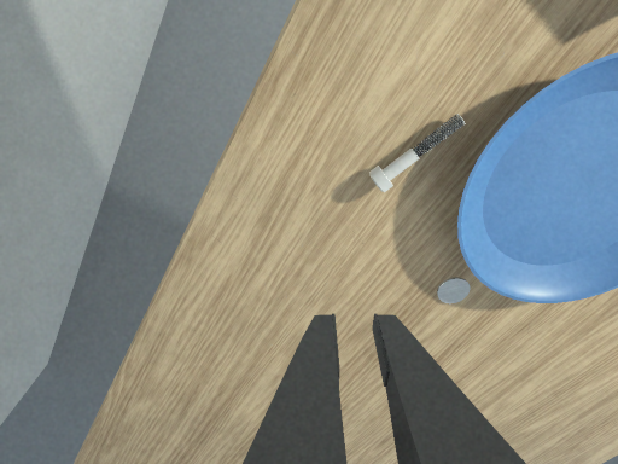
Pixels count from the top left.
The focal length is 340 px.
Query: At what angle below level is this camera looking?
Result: 60 deg.
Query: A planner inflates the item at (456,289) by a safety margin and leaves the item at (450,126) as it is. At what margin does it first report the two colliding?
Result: 9 cm.
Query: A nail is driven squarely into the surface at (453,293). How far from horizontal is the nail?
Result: 90 deg.
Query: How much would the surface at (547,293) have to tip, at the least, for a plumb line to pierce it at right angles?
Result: 44 deg.
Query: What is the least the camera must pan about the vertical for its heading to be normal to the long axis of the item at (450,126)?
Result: 41 deg.
